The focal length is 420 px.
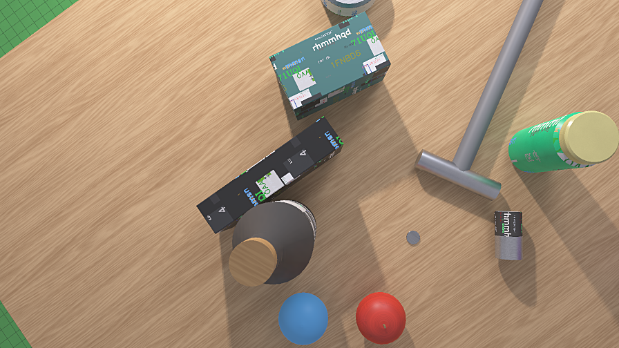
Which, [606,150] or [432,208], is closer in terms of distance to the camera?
[606,150]

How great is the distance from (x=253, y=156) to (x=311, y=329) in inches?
9.39

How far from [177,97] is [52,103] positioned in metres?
0.18

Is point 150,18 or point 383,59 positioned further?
point 150,18

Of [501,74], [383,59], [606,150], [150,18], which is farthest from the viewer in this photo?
[150,18]

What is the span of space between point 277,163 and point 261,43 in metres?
0.20

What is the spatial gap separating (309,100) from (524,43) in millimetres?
302

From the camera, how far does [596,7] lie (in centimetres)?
57.6

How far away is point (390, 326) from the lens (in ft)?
1.66

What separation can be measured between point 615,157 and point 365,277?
37.4 cm

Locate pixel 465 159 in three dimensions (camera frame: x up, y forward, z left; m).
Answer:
(0.019, 0.546, -0.203)

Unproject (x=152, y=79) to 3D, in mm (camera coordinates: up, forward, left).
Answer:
(133, 591, 222)

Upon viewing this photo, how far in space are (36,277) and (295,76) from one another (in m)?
0.45

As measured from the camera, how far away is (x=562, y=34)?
576mm

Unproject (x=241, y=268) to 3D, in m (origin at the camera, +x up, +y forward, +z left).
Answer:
(-0.062, 0.274, 0.045)

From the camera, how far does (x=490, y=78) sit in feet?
1.83

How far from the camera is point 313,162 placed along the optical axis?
485 mm

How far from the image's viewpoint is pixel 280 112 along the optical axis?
1.913 feet

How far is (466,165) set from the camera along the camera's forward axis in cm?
54.6

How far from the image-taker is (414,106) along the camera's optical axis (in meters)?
0.58

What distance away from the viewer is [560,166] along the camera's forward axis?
1.545 feet

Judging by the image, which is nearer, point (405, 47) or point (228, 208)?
point (228, 208)

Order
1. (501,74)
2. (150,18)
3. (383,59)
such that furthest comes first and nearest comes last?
(150,18) → (501,74) → (383,59)
